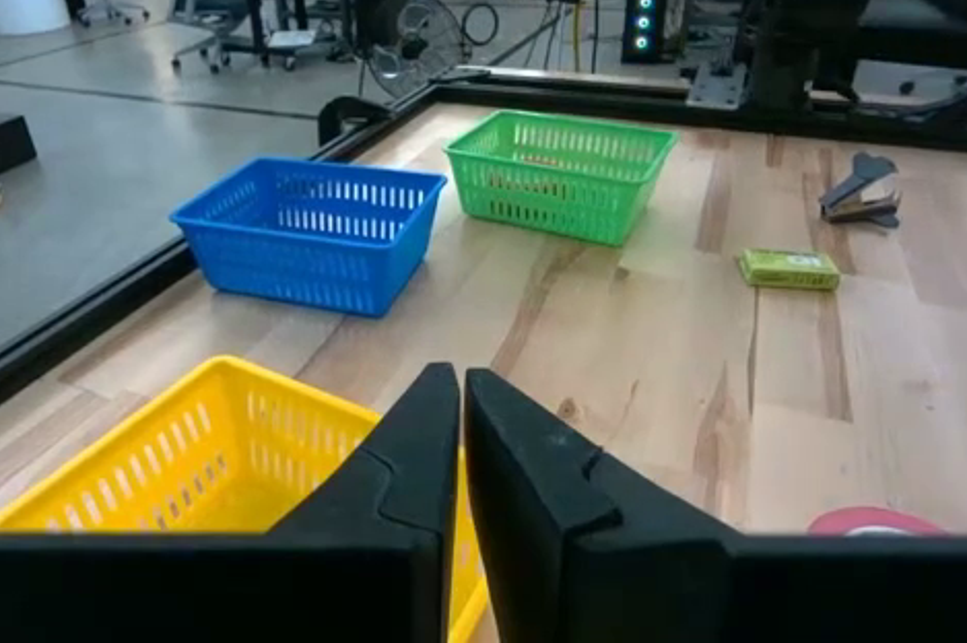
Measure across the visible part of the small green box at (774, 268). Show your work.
Actual size ≈ 6.4 cm
Endpoints: (740, 266), (837, 272)
Size in the image = sqrt((837 - 740)^2 + (272 - 266)^2) = 97 px
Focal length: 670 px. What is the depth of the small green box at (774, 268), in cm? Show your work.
Distance from the camera = focal length * actual size / size in the image = 670 * 6.4 / 97 = 44.2 cm
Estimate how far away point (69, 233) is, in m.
2.183
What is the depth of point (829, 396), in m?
0.379
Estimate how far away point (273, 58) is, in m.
3.543
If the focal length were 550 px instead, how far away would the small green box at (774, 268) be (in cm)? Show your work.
Distance from the camera = focal length * actual size / size in the image = 550 * 6.4 / 97 = 36.3 cm
